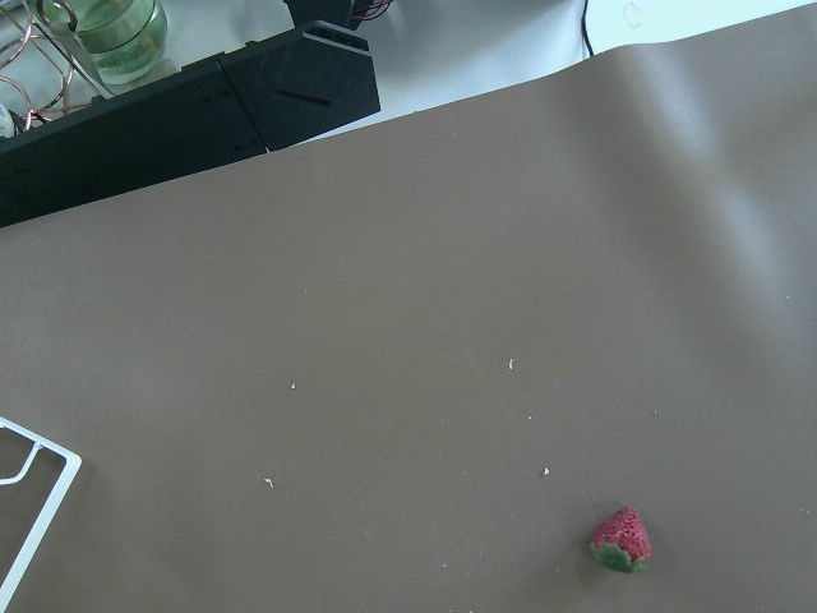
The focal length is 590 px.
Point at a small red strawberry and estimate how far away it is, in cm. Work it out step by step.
Location: (622, 548)
Endpoints: (595, 555), (646, 533)
Size in the image = √((646 - 595)² + (555 - 533)²) = 56 px
Real size ≈ 3.1 cm
Distance from the camera = focal length × real size / size in the image = 590 × 3.1 / 56 = 32.7 cm
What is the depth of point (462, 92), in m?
0.56
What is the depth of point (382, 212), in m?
0.43
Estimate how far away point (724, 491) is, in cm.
36.7
